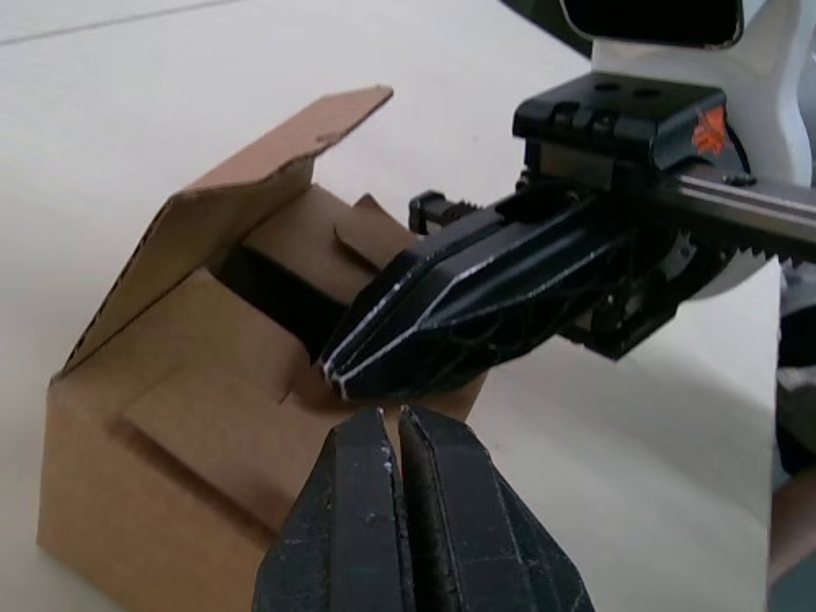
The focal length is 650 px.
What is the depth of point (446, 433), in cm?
8.2
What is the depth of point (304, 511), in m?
0.072
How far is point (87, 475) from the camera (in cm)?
12.3
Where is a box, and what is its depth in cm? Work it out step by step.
Location: (167, 475)
Edges: (103, 300), (339, 400)
Span in pixels = √((339 − 103)² + (400 − 300)²) = 256 px
Actual span ≈ 4.7 cm
Distance = focal length × actual span / span in pixels = 650 × 4.7 / 256 = 11.9 cm
